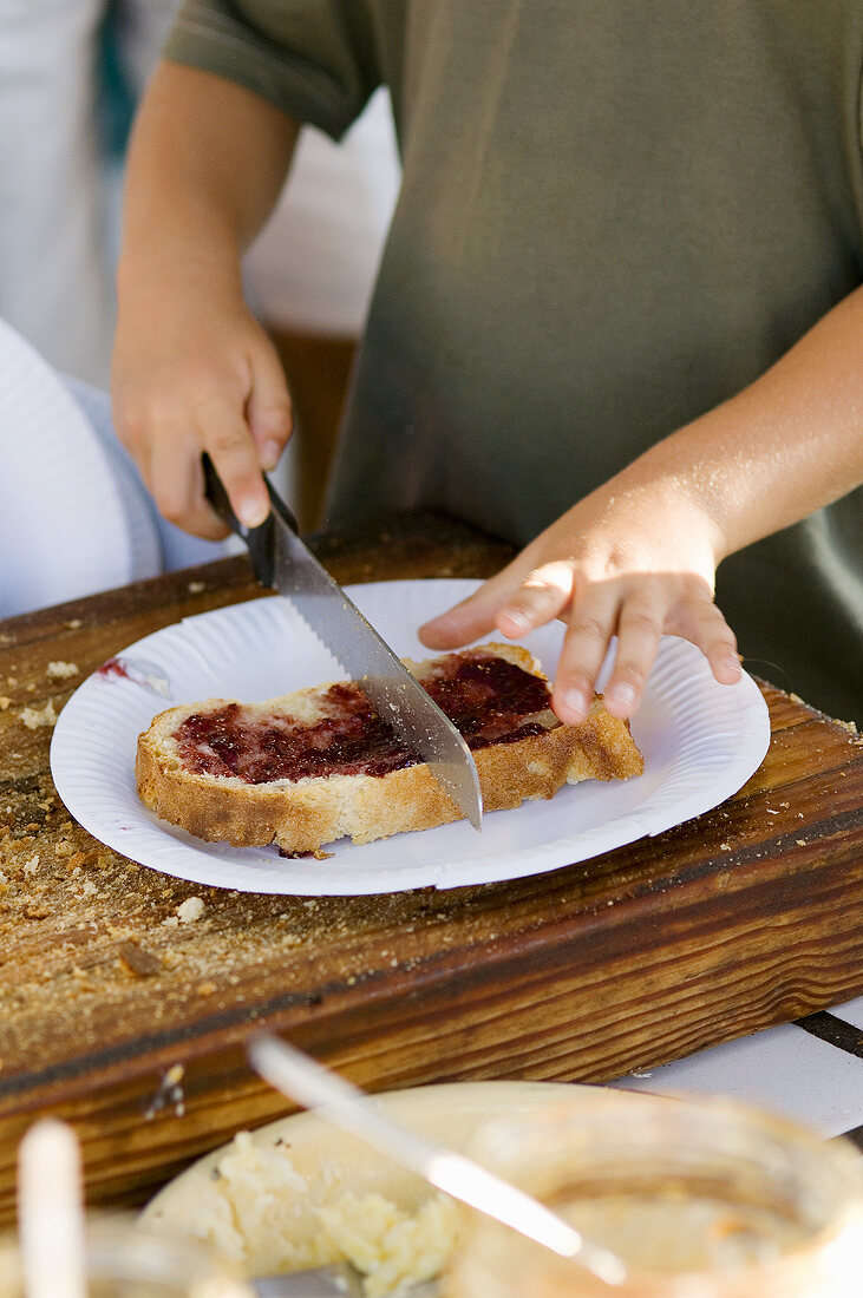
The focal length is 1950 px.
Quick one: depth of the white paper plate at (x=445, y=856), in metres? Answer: 0.593 metres
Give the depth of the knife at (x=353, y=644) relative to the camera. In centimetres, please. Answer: 66.5 centimetres
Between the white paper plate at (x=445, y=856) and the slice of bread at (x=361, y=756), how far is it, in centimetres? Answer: 5.1 centimetres
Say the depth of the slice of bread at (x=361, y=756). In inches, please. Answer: 24.7 inches
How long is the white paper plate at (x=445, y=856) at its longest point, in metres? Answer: 0.223 metres
